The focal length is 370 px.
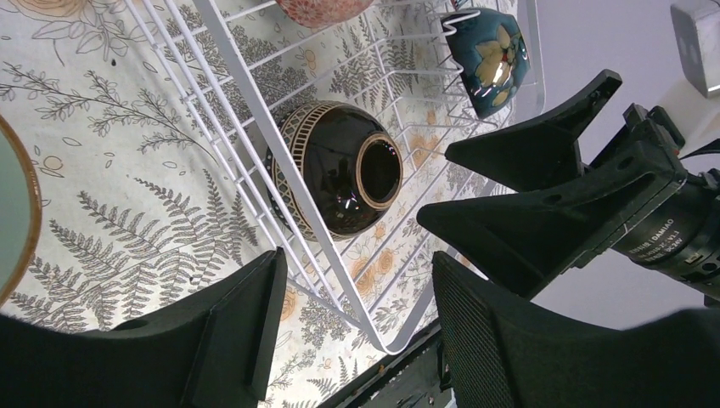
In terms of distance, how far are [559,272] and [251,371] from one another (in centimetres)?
15.6

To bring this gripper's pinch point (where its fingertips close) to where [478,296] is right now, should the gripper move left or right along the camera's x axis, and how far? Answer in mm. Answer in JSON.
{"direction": "right", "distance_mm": 32}

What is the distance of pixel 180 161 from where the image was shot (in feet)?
0.778

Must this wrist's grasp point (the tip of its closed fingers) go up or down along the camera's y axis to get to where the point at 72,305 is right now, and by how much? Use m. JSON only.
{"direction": "down", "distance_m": 0.035}

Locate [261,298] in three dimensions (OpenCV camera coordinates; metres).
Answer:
(-0.032, 0.028, 0.114)

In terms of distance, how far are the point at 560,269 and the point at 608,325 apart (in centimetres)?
73.3

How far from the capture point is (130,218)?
21.7 centimetres

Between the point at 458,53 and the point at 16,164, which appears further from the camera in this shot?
the point at 458,53

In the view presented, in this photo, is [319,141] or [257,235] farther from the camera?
[257,235]

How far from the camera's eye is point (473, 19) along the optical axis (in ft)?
1.166

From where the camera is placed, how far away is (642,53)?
64.0cm

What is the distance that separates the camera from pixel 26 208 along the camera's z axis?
135 millimetres

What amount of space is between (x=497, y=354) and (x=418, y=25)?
44.2 centimetres

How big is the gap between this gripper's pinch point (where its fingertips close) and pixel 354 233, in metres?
0.120

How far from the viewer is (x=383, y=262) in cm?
41.7

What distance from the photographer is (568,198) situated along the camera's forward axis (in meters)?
0.168

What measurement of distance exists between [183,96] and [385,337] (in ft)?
1.094

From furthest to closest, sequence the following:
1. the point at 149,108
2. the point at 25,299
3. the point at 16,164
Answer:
the point at 149,108 → the point at 25,299 → the point at 16,164

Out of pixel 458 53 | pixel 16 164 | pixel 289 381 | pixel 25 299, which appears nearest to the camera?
pixel 16 164

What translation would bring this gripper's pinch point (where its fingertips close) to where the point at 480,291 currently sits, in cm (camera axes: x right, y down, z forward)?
(3.4, 0.3, -5.2)

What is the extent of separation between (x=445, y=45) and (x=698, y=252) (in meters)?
0.370

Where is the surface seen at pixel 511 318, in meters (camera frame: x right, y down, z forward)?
(0.032, 0.023, 0.077)

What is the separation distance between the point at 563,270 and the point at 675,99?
11.4cm

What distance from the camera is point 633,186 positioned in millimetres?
154

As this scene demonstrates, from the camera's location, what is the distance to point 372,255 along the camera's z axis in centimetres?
40.0

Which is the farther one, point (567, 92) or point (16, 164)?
point (567, 92)

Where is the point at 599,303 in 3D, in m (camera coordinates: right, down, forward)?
(0.498, 0.199, 0.756)
